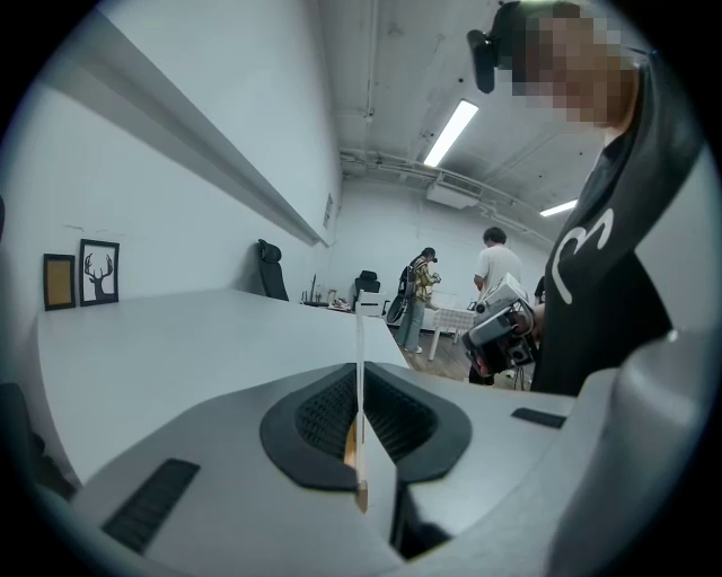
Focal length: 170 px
Figure out the depth difference between the point at (379, 127) and the closer point at (392, 342)
Answer in a sentence.
I'd say 133 centimeters.

Figure out the depth difference between the point at (402, 243) and the closer point at (273, 149)
Answer in a sentence.
I'd say 243 centimeters.

Figure out the depth difference between the point at (448, 271) and the closer point at (417, 150)
Answer in a sentence.
I'd say 106 centimeters.

Camera distance of the point at (332, 144)? Tell me briefly.
Close to 194 centimeters.

Tell me how far it is between the point at (448, 271) and the point at (273, 149). Tell me briefly.
Straight line: 346 centimeters.

